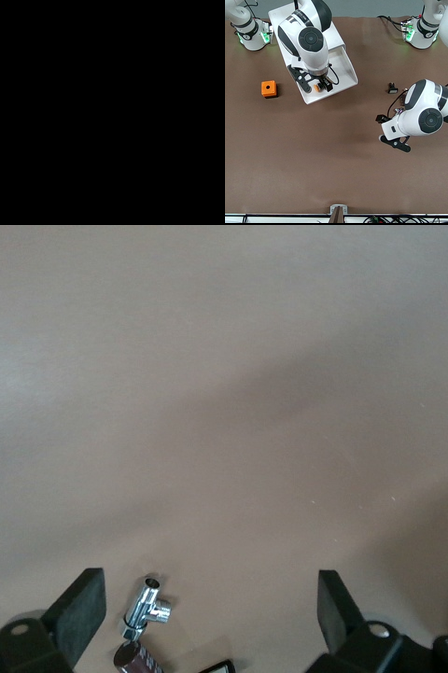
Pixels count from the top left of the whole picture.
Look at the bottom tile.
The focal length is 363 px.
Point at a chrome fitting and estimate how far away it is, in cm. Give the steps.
Location: (147, 606)
Edge pixels: (131, 604), (165, 623)
Size in pixels = sqrt((165 - 131)**2 + (623 - 604)**2) = 39 px
Physical size ~ 3.8 cm
Depth = focal length * physical size / size in pixels = 363 * 3.8 / 39 = 35.4 cm
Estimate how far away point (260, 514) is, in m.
0.345
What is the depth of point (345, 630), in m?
0.114
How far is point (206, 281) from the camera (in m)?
0.273
